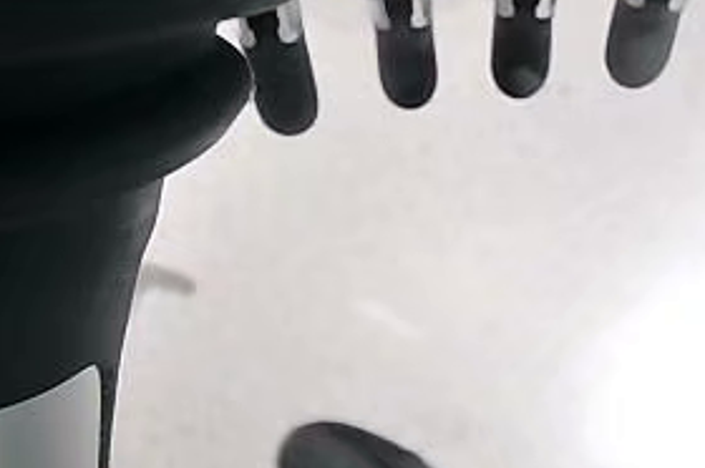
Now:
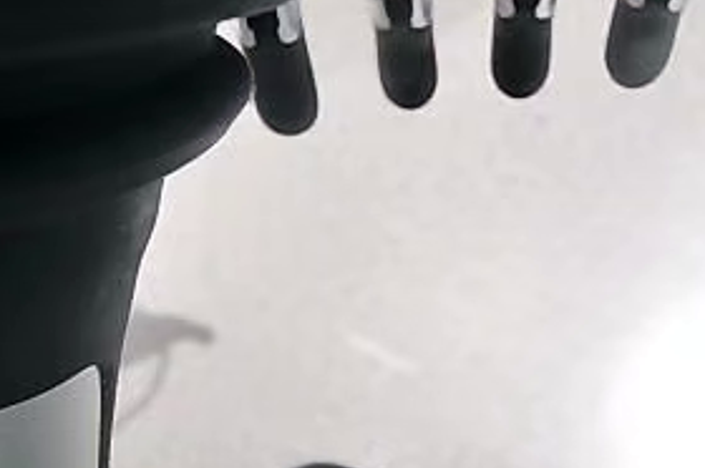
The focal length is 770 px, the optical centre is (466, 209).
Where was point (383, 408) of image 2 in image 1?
[392, 371]
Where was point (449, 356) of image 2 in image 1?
[459, 322]
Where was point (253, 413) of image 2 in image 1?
[261, 368]
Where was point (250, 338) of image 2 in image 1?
[262, 294]
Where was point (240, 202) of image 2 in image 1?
[257, 158]
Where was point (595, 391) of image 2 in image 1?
[602, 365]
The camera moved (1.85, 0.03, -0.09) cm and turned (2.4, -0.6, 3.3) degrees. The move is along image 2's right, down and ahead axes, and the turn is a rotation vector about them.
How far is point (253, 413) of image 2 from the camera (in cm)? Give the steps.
Match in image 1: (261, 368)
Lens distortion: small
With the camera's turn undone = (261, 368) rotated by (-2.4, 0.6, -3.3) degrees = (278, 413)
Shift in x = 278 − 253 = 25 px
Pixels from centre = 278 − 466 = -188 px
Depth = (focal length × move right − pixels from centre × move ahead) / shift = (770 × 1.85 − (-188) × (-0.09)) / 25 = (1424.5 − 16.92) / 25 = 1407.58 / 25 = 56.3 cm
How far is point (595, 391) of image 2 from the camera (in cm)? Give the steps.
Match in image 1: (602, 365)
Lens distortion: small
With the camera's turn undone = (602, 365) rotated by (-2.4, 0.6, -3.3) degrees = (621, 391)
Shift in x = 621 − 595 = 26 px
Pixels from centre = 621 − 466 = 155 px
Depth = (focal length × move right − pixels from centre × move ahead) / shift = (770 × 1.85 − 155 × (-0.09)) / 26 = (1424.5 − (-13.95)) / 26 = 1438.45 / 26 = 55.3 cm
